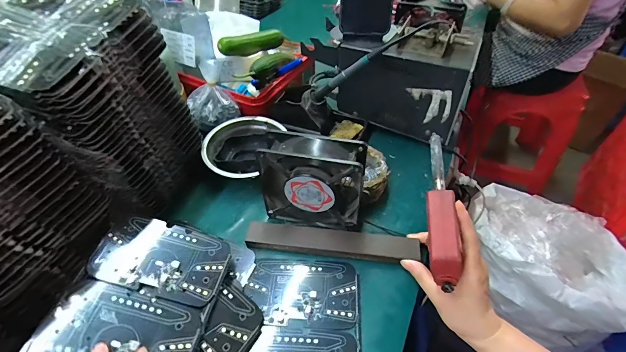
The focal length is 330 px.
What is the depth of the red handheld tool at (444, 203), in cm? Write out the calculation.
Opposite edges: (439, 136), (447, 292)
True size across the view ≈ 16.8 cm
Size in the image = √((447 − 439)² + (292 − 136)²) = 156 px
Distance = focal length × true size / size in the image = 330 × 16.8 / 156 = 35.5 cm
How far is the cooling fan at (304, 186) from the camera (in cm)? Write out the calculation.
Opposite edges: (256, 155), (365, 155)
True size across the view ≈ 13.4 cm
Size in the image = 365 − 256 = 109 px
Distance = focal length × true size / size in the image = 330 × 13.4 / 109 = 40.6 cm
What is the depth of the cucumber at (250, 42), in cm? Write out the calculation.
Opposite edges: (217, 48), (284, 37)
True size across the view ≈ 11.8 cm
Size in the image = √((284 − 217)² + (48 − 37)²) = 68 px
Distance = focal length × true size / size in the image = 330 × 11.8 / 68 = 57.3 cm
